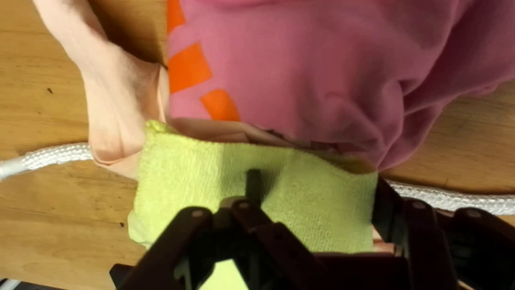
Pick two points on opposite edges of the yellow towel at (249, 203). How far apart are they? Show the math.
True size ~ 13.1 cm
Endpoints: (139, 182), (371, 226)
Size in the image = sqrt((371 - 139)**2 + (226 - 182)**2) = 236 px
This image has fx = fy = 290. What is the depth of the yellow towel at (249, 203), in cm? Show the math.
Depth = focal length * true size / size in the image = 290 * 13.1 / 236 = 16.1 cm
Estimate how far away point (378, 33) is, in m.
0.115
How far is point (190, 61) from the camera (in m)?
0.128
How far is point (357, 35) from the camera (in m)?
0.115
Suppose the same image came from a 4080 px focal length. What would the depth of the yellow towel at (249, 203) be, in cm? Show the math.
Depth = focal length * true size / size in the image = 4080 * 13.1 / 236 = 226.5 cm
